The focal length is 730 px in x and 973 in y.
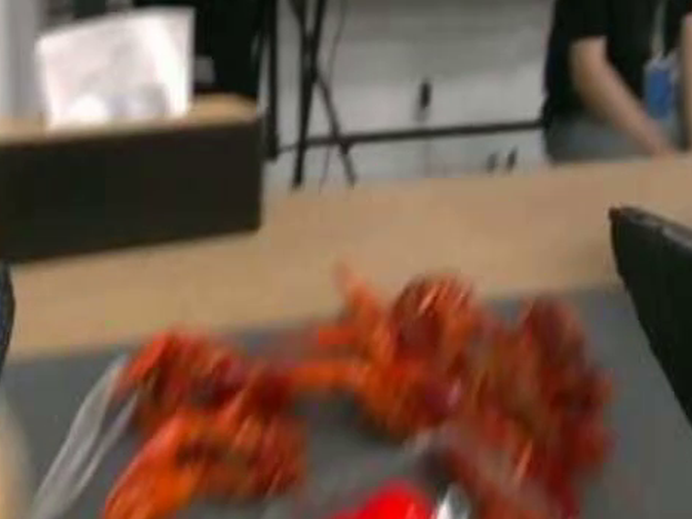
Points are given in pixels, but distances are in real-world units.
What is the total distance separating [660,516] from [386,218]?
34.3 cm

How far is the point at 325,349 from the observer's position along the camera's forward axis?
1.431 ft

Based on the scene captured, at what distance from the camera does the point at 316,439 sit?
1.187ft

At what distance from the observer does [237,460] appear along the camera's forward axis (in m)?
0.331

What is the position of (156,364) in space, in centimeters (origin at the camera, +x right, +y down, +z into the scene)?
(-10.0, 4.1, 37.4)

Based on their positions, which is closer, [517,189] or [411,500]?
[411,500]

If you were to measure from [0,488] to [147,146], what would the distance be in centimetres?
31.5

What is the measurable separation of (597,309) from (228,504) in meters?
0.311

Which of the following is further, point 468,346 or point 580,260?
point 580,260

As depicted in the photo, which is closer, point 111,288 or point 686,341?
point 686,341

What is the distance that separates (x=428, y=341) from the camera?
1.373 ft

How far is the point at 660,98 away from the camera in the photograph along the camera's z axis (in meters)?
2.153

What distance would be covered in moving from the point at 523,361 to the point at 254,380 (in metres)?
0.145

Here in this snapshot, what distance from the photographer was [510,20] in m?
3.130

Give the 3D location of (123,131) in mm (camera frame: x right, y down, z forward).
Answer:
(-175, -75, 547)

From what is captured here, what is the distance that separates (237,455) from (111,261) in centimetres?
27.4

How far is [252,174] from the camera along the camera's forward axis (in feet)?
1.978

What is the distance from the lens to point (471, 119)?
3223 millimetres

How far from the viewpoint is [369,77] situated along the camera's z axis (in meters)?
3.010

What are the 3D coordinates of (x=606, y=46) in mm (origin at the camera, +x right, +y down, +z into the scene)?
(703, -439, 2054)

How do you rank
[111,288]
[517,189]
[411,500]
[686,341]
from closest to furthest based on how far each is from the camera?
[686,341]
[411,500]
[111,288]
[517,189]

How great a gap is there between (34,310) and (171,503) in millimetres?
226

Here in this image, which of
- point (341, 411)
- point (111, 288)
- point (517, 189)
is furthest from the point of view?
point (517, 189)
